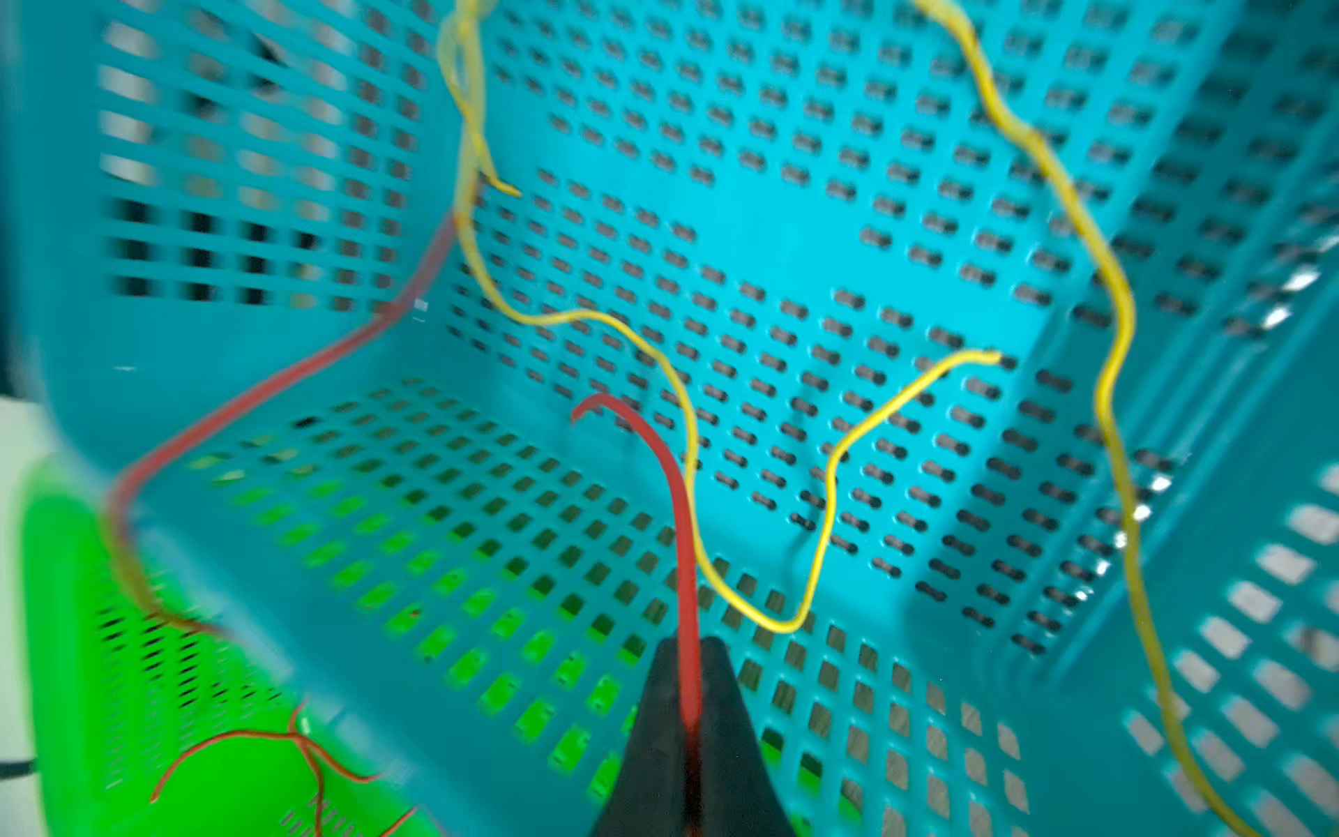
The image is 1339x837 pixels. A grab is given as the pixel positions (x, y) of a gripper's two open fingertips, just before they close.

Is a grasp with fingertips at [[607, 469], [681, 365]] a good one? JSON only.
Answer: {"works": false, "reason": "blocked"}

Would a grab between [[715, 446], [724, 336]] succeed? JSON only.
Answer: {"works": false, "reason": "finger_hits_object"}

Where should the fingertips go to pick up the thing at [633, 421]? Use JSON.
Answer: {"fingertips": [[680, 511], [709, 384]]}

